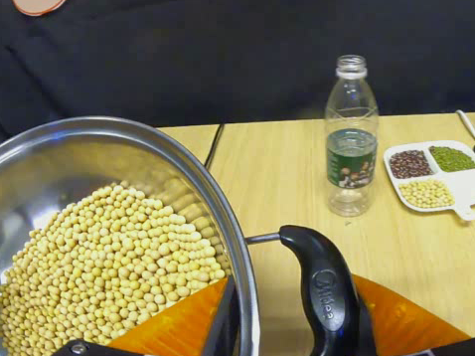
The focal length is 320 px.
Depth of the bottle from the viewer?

32.2 cm

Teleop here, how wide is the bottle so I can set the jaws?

5.5 cm

